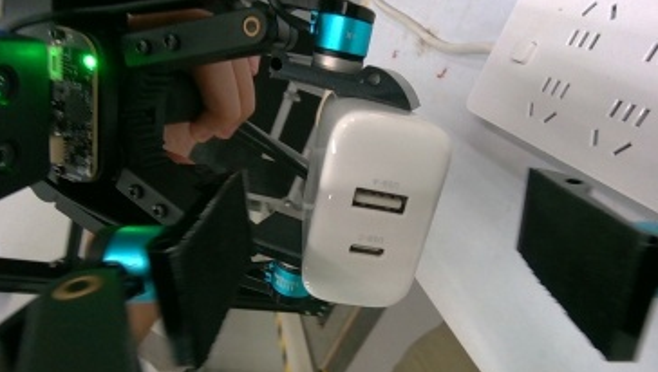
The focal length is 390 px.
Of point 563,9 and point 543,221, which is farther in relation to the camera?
point 563,9

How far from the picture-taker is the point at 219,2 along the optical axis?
0.126 m

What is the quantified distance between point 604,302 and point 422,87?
0.308 m

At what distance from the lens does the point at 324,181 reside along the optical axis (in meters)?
0.087

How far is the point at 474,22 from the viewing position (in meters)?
0.309

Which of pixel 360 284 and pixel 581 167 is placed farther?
pixel 581 167

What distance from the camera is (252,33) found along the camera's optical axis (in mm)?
109

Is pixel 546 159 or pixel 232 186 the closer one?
pixel 232 186

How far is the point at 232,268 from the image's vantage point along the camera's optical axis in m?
0.085

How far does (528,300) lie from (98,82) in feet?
0.733

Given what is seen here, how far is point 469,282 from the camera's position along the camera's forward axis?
254mm

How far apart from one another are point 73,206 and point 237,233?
82 millimetres

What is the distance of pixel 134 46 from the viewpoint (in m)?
0.120

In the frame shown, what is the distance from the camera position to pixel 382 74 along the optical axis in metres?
0.103

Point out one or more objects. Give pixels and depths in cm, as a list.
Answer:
- charger (371, 213): 8.7 cm

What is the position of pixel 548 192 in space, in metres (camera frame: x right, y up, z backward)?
(0.052, -0.002, -0.090)

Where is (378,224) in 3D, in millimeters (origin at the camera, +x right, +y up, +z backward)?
(11, -9, -88)

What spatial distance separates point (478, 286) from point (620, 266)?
0.192 meters
